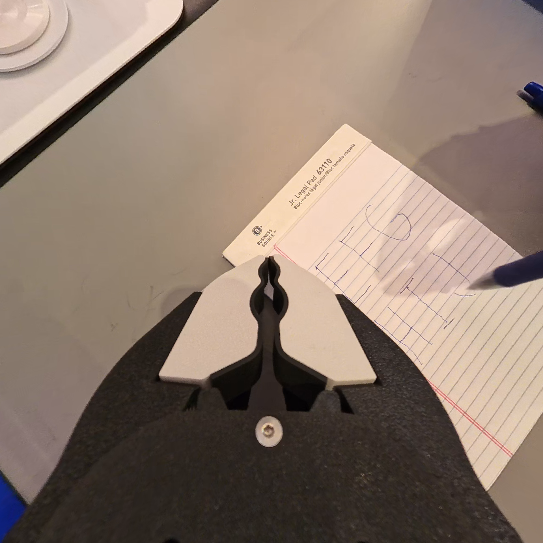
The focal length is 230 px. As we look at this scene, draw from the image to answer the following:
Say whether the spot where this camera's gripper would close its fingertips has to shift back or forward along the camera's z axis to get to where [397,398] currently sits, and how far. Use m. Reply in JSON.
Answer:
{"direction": "back", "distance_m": 0.084}

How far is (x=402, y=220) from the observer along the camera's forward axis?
0.499 feet

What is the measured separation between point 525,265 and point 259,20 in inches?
9.50

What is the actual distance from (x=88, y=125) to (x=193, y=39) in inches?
4.09

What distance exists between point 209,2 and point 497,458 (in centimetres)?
37.2

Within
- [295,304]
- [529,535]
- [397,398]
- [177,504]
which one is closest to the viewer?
[177,504]

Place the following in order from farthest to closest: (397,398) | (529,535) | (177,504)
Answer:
1. (529,535)
2. (397,398)
3. (177,504)

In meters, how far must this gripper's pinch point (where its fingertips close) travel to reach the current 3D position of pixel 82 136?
0.164

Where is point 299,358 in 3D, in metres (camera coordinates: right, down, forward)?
(0.009, 0.027, 0.069)

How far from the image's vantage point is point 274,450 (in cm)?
4.6

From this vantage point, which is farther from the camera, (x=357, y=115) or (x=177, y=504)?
(x=357, y=115)

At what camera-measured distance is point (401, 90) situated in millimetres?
168

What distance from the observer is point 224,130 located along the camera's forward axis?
0.539 ft

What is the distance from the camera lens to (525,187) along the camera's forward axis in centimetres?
15.5

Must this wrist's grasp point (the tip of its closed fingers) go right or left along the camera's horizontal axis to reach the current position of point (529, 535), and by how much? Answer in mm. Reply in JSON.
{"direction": "right", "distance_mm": 141}

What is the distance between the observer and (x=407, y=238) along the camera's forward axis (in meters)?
0.150

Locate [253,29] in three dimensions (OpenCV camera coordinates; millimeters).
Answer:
(-14, -189, 177)

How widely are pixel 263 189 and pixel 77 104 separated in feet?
0.500

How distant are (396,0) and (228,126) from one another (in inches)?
6.71

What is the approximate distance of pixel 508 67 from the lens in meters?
0.170

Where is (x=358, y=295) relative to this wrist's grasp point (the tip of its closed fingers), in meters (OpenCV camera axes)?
(0.056, 0.023, 0.000)

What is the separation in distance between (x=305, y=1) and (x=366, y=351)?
26.3 centimetres

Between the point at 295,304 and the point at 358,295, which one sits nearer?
the point at 295,304

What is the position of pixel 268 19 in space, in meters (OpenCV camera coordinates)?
(-0.002, -0.198, 0.179)

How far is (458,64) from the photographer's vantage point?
171 millimetres

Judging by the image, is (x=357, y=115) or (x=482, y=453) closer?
(x=482, y=453)

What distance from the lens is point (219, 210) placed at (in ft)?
0.508
